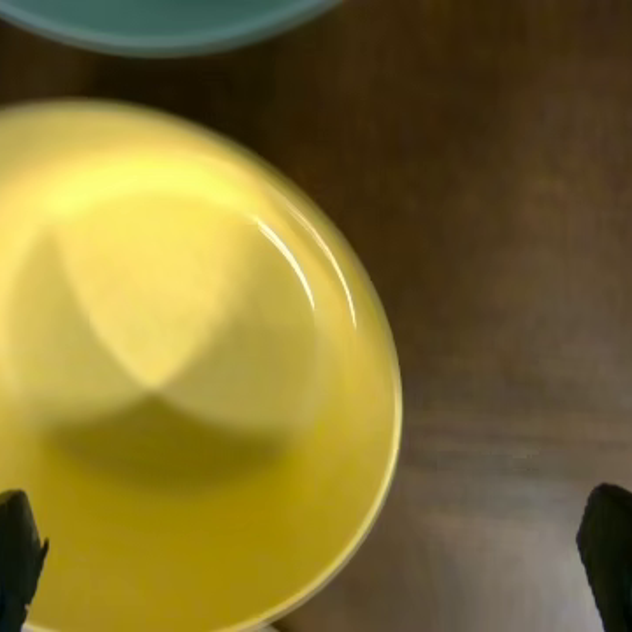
**Question:** To move the yellow bowl at (100, 339) off the picture by the shortest route, should it be slid left or right?
A) left
B) right
**Answer:** A

**Question:** Gust hitting the teal bowl at (116, 27) on its centre-facing side: would it move left or right in the photo?
A) right
B) left
**Answer:** B

**Question:** If I flick the teal bowl at (116, 27) sideways toward whichever left-or-right border of the image is farthest, does it go right or left?
A) right
B) left
**Answer:** A

